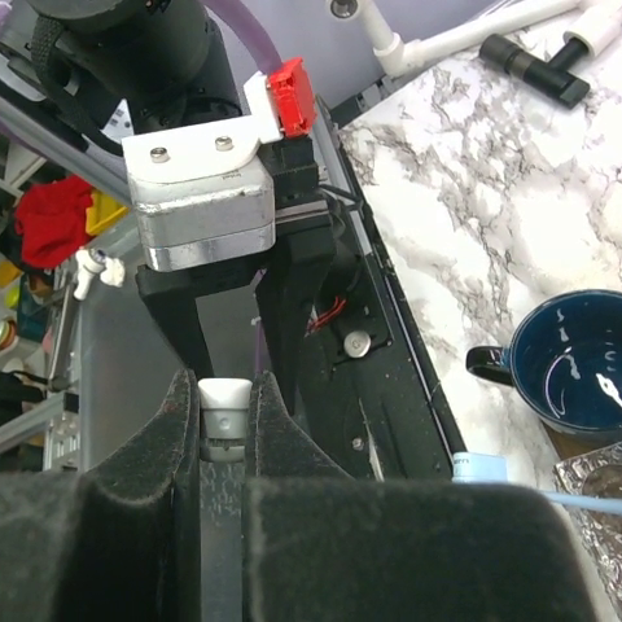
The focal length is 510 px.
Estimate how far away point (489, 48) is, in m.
0.535
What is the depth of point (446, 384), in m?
0.463
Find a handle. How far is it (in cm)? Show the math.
Pixel: (485, 359)
Edges: (465, 366), (507, 366)
Size in pixels = 507 - 465 = 42 px
Real size ≈ 2.7 cm
Depth = focal length · real size / size in pixels = 510 · 2.7 / 42 = 32.8 cm
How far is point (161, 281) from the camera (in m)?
0.206
